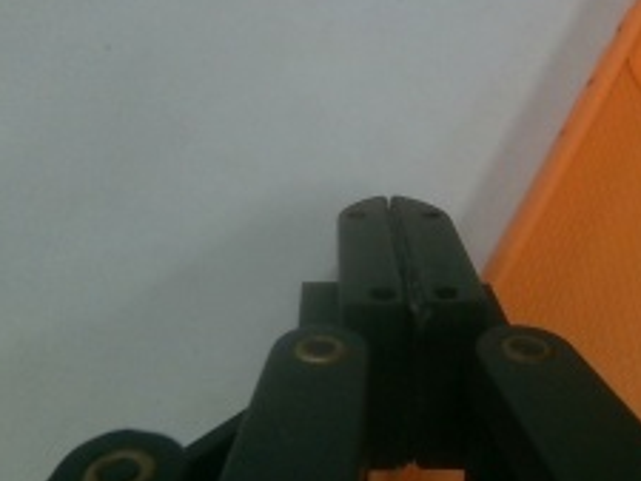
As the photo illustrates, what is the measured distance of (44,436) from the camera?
0.10 m

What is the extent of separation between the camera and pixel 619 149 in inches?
4.87

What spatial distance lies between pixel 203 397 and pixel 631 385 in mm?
71

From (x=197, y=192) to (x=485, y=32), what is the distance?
72 millimetres

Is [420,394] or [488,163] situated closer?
[420,394]

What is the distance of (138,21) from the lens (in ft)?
0.41

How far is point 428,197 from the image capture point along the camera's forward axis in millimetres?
120

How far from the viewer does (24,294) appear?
10.5 centimetres

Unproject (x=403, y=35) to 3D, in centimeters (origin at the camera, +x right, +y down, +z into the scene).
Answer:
(1.8, -4.4, 13.1)

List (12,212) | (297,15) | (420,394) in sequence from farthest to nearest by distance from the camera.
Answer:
(297,15) → (12,212) → (420,394)

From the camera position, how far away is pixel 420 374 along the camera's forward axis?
0.07 meters

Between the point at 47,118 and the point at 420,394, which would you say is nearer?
the point at 420,394

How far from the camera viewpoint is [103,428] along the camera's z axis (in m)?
0.10

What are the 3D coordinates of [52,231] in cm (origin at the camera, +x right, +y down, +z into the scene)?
(-4.7, -0.2, 10.8)

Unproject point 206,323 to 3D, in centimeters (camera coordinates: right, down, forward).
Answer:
(-1.9, 1.4, 10.7)

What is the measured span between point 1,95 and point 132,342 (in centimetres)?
5.4

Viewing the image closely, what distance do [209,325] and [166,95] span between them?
0.150ft

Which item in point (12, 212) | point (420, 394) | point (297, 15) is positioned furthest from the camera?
point (297, 15)

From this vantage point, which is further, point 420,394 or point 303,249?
point 303,249

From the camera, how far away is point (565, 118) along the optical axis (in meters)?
0.13

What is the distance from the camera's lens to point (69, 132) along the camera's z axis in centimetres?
11.4

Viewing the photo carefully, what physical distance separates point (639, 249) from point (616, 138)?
0.03 m

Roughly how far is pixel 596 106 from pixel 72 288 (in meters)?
0.11
